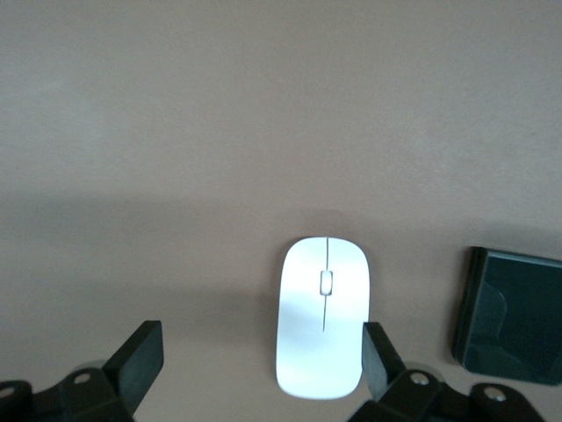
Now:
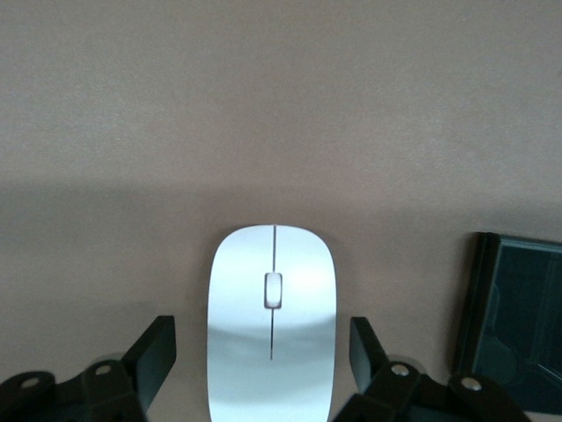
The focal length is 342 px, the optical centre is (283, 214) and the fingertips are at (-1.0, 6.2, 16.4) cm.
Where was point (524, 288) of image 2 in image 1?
[505, 288]
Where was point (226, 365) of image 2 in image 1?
[291, 334]
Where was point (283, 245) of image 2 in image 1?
[333, 252]
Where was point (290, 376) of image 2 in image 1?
[335, 345]
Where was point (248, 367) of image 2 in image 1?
[306, 336]
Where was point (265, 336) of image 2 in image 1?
[319, 314]
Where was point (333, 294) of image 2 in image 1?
[367, 288]
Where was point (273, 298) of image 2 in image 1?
[326, 288]
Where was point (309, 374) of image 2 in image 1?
[348, 346]
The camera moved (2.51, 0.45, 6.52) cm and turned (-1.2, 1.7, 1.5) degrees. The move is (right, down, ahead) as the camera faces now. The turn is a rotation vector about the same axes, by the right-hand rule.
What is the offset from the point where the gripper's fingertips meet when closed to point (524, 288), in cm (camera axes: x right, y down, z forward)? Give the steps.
In image 1: (505, 288)
Lens distortion: small
Corrected for the turn = (505, 288) rotated by (1.2, -1.7, -1.5) degrees = (492, 274)
Parallax in x = 492 - 524 = -32 px
Pixels from centre = 492 - 283 = 209 px
Depth = (focal length * move right - pixels from centre * move ahead) / parallax = (342 * 2.51 - 209 * 6.52) / (-32) = (858.42 - 1362.68) / (-32) = -504.26 / (-32) = 15.8 cm
Right of the camera = (x - centre x) * depth / focal length = (524 - 283) * 15.8 / 342 = 11.1 cm
Down from the camera = (y - centre y) * depth / focal length = (288 - 214) * 15.8 / 342 = 3.4 cm
From the fingertips = (right, down, depth) - fingertips = (11.1, 3.4, 15.8) - (-1.0, 6.2, 16.4) = (12.1, -2.8, -0.6) cm
Would closing now pinch that exact spot? no
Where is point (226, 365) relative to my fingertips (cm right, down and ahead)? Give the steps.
In image 1: (291, 334)
Lens distortion: small
Corrected for the turn = (291, 334) rotated by (1.2, -1.7, -1.5) degrees = (284, 326)
Parallax in x = 284 - 226 = 58 px
Pixels from centre = 284 - 283 = 1 px
Depth = (focal length * move right - pixels from centre * move ahead) / parallax = (342 * 2.51 - 1 * 6.52) / 58 = (858.42 - 6.52) / 58 = 851.9 / 58 = 14.7 cm
Right of the camera = (x - centre x) * depth / focal length = (226 - 283) * 14.7 / 342 = -2.4 cm
Down from the camera = (y - centre y) * depth / focal length = (365 - 214) * 14.7 / 342 = 6.5 cm
From the fingertips = (right, down, depth) - fingertips = (-2.4, 6.5, 14.7) - (-1.0, 6.2, 16.4) = (-1.4, 0.3, -1.7) cm
Would closing now pinch that exact spot? yes
